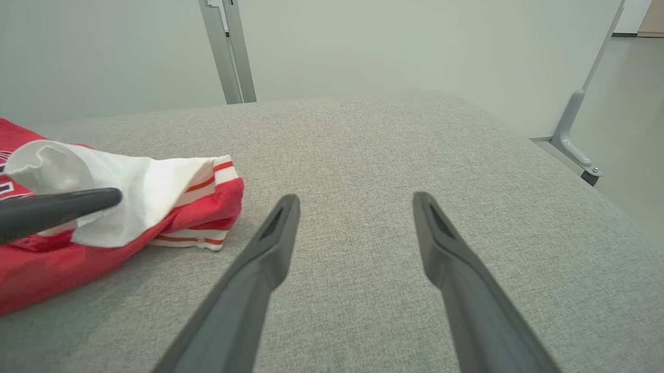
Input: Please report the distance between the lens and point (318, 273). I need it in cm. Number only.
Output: 20.2
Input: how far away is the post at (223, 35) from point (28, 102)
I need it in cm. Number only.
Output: 49.0
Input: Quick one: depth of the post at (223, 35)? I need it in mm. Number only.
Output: 639
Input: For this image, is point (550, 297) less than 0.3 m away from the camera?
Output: Yes.
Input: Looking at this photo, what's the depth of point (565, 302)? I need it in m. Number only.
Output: 0.186
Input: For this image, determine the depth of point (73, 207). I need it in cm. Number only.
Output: 15.8
